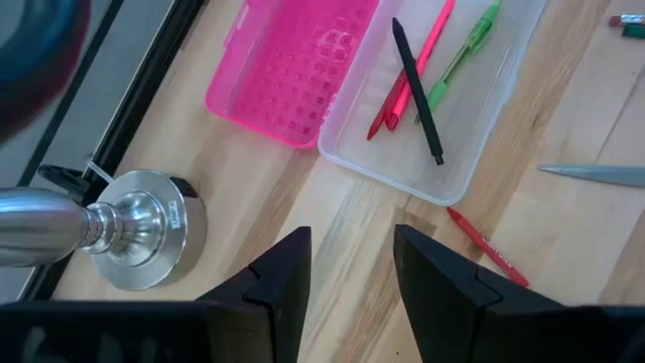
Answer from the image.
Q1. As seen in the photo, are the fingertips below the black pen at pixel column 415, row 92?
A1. Yep.

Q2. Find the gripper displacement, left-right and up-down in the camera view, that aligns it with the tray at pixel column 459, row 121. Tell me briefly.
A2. Translate 11.2 centimetres right and 0.8 centimetres up.

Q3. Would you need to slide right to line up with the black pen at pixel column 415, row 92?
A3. yep

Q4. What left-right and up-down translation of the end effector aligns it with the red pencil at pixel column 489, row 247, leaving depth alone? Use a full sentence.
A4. Move 12.8 centimetres right and 8.8 centimetres down to align with the red pencil at pixel column 489, row 247.

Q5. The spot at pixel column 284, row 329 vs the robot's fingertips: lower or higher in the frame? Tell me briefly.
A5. The spot at pixel column 284, row 329 is lower in the frame.

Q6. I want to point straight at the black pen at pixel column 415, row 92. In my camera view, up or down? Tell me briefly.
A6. Up.

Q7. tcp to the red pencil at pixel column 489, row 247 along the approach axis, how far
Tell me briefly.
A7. Estimated 14.3 centimetres.

